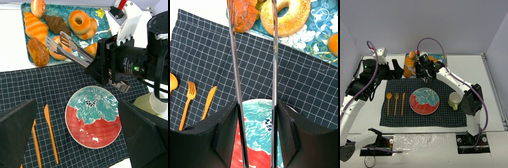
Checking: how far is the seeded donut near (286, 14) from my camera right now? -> Approximately 9.8 inches
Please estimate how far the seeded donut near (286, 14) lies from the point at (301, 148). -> Approximately 9.7 inches
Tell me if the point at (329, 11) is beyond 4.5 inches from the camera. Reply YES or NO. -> YES
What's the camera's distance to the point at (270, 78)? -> Approximately 11.9 inches
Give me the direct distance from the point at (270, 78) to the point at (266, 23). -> Approximately 4.4 inches
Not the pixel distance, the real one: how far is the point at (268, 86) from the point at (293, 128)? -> Approximately 9.0 inches
